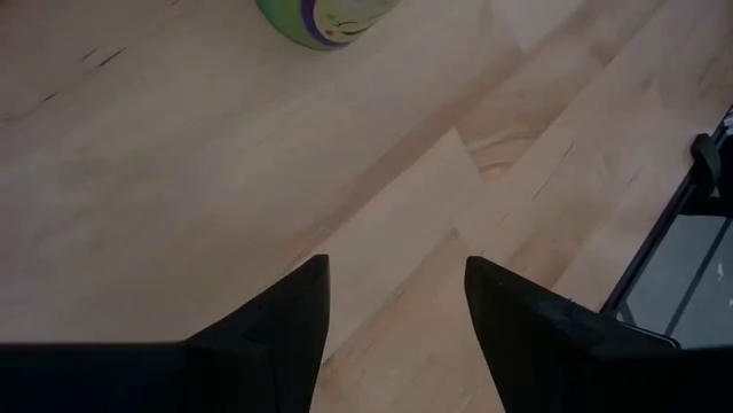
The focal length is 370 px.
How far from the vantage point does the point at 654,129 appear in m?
0.326

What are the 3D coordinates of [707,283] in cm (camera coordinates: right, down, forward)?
(216.2, 47.2, 234.5)

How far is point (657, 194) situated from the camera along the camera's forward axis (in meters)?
0.331

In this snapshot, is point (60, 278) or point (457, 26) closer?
point (60, 278)

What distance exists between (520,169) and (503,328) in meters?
0.181

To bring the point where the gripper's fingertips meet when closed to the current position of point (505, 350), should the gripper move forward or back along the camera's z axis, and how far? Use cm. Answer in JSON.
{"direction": "back", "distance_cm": 2.7}

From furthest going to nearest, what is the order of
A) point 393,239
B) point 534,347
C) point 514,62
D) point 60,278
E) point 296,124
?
1. point 514,62
2. point 393,239
3. point 296,124
4. point 60,278
5. point 534,347

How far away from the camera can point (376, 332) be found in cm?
19.1

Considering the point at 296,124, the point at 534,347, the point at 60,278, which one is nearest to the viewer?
the point at 534,347

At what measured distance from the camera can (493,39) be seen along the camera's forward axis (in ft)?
0.744

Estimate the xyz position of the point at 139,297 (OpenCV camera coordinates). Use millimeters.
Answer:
(-87, 33, 140)

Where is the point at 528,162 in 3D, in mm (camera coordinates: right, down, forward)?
(106, -32, 246)

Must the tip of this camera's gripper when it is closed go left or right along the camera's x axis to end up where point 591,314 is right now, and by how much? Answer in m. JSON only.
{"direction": "right", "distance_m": 0.032}

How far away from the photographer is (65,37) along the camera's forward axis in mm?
127

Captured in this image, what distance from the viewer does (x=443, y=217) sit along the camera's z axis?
21.1cm

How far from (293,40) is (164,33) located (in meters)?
0.052

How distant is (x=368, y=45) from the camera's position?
0.185 m

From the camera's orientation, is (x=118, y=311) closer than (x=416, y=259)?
Yes

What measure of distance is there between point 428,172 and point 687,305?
2846 mm

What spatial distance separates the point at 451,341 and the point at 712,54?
0.422 meters

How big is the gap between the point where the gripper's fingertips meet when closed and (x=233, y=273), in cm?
8.2

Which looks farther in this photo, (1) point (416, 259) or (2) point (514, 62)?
(2) point (514, 62)

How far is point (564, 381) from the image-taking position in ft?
0.205

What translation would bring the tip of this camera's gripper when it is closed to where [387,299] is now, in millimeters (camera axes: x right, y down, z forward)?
(0, 28, 85)

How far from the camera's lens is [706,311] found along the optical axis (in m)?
2.345

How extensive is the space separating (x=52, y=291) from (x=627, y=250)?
372 mm

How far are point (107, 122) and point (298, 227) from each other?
8.3 cm
